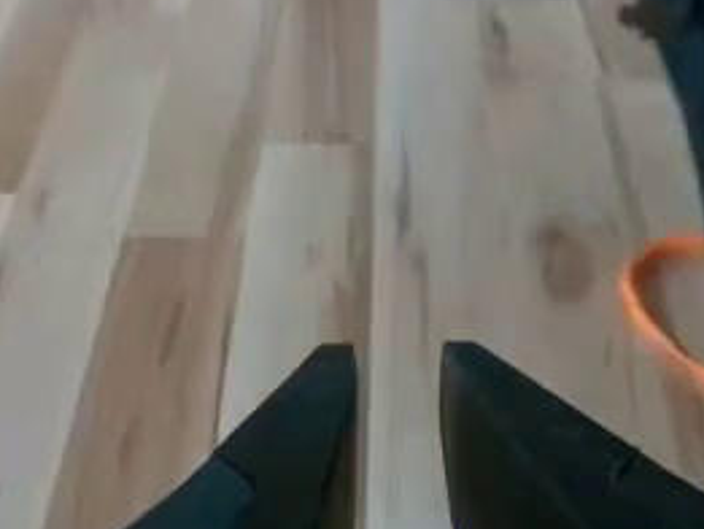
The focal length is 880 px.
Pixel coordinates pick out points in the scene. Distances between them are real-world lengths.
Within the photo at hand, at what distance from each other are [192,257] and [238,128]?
2.62 inches

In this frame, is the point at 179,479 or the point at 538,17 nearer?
the point at 179,479

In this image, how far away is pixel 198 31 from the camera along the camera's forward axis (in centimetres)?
38.1

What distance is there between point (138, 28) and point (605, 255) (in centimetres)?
22.3

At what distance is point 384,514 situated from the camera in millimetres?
241

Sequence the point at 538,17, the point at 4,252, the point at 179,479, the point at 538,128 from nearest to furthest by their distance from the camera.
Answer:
the point at 179,479 → the point at 4,252 → the point at 538,128 → the point at 538,17

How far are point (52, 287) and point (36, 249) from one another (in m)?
0.019

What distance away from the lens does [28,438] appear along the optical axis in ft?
0.837

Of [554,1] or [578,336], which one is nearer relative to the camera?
[578,336]

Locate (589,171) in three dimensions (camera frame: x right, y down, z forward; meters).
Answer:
(0.088, -0.035, 0.325)

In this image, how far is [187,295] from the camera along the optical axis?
0.947 feet

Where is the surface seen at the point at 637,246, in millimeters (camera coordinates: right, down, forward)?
(98, -6, 302)

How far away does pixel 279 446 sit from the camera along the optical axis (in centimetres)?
7.6

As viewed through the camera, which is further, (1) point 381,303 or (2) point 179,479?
(1) point 381,303

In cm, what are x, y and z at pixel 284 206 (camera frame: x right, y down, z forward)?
(-2.4, -2.1, 31.4)

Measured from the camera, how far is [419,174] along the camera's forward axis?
1.065 feet

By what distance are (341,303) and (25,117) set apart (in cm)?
15.8

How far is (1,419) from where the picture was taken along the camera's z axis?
0.850 feet

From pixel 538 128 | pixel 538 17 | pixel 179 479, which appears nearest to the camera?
pixel 179 479

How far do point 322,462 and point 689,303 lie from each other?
24.0cm

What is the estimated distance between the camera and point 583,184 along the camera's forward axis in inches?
12.60

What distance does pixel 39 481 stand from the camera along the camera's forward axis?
0.808ft

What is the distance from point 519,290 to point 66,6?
248 mm
